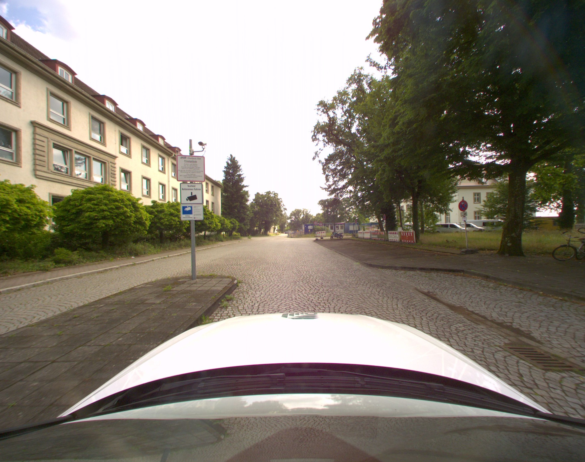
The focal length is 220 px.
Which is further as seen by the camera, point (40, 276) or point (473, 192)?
point (473, 192)

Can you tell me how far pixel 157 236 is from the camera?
23272 millimetres

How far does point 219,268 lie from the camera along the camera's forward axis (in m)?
9.10

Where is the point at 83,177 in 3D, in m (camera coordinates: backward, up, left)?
(-17.47, 4.14, 17.02)

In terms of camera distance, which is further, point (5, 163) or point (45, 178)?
point (45, 178)

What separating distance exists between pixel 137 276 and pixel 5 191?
6.42 meters

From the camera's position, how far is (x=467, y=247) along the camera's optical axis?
13.3 metres

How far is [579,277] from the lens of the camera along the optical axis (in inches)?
223

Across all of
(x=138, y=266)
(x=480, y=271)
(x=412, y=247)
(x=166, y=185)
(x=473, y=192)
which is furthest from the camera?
(x=473, y=192)

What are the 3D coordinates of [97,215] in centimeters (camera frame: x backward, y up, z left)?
(-1204, 78, 1094)

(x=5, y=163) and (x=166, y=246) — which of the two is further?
(x=166, y=246)

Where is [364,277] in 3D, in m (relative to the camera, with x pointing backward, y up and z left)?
(-7.32, -1.58, -2.27)

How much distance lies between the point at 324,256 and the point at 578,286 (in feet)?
31.8

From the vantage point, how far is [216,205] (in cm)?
4699

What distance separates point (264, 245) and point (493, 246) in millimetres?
19378

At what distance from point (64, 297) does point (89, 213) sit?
8.76 m

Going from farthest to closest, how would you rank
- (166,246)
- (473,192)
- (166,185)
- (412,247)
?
(473,192), (166,185), (166,246), (412,247)

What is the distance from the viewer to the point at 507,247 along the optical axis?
9811 mm

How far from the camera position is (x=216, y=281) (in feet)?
19.2

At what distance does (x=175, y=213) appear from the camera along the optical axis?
19354mm

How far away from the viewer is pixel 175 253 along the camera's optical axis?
1787 cm

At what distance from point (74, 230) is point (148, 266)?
4.81 m

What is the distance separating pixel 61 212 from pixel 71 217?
0.91m
